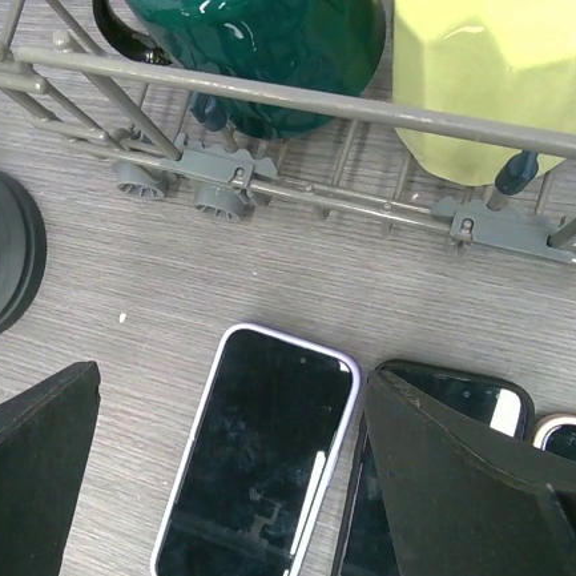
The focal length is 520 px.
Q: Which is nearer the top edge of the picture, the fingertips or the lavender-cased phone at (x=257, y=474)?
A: the fingertips
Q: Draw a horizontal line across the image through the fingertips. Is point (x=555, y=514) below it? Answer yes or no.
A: yes
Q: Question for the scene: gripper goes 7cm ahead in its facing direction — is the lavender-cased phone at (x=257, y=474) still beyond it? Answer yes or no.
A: no
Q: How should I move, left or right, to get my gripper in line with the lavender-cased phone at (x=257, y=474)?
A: right
